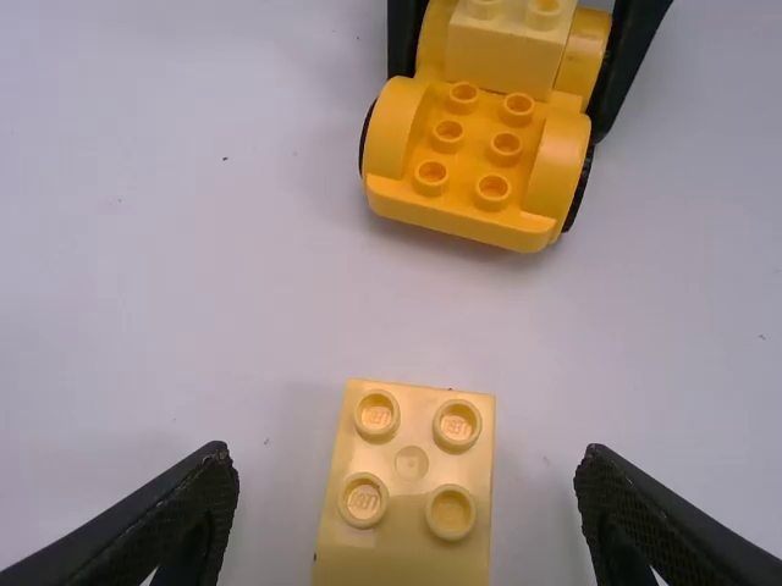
Input: how far to the yellow block seen at (406, 518) from the fingertips
Measure in mm.
Output: 10
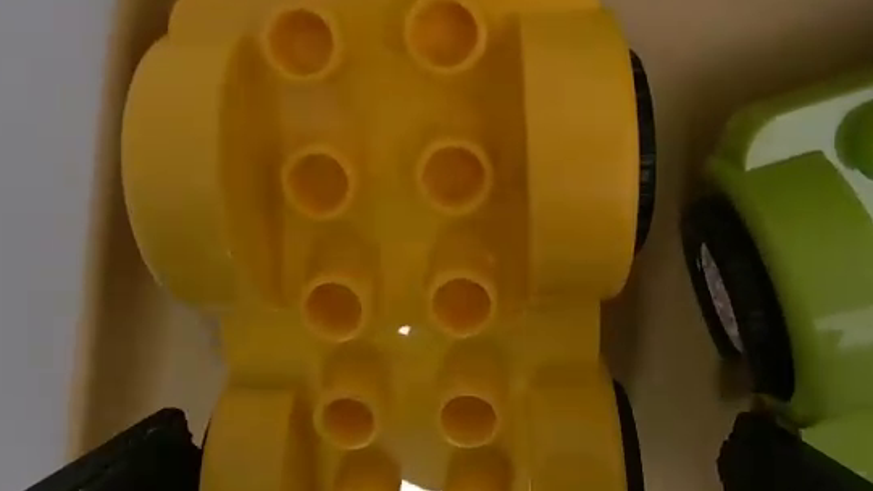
Input: how far to the black-rimmed wheel seen at (739, 306) from the fingertips
Measure in mm.
Output: 45
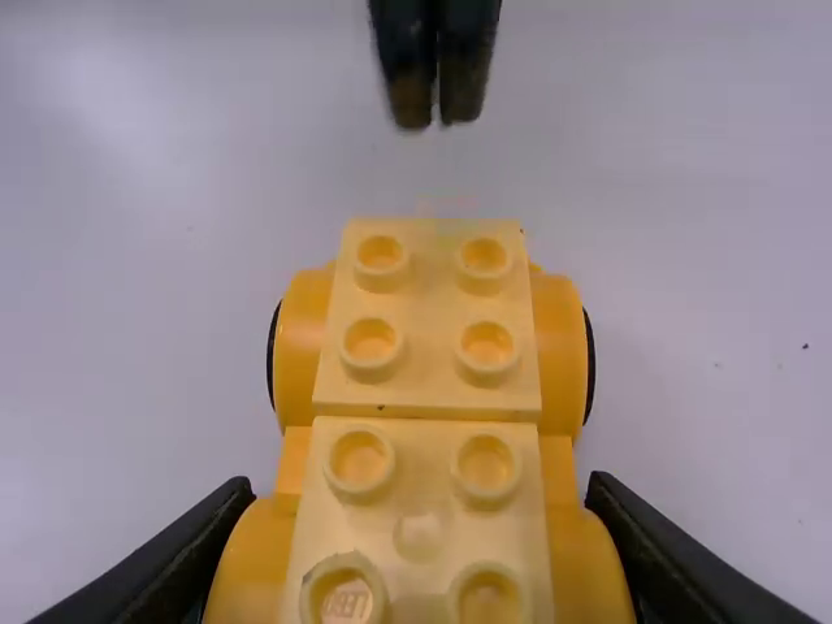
Input: how far to the pale yellow block seen at (429, 334) from the fingertips
Measure in mm.
Output: 37
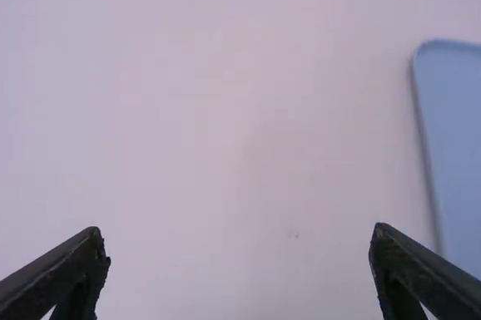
Input: how far to the blue tray seen at (457, 75) from the fingertips
Measure in mm.
Output: 300
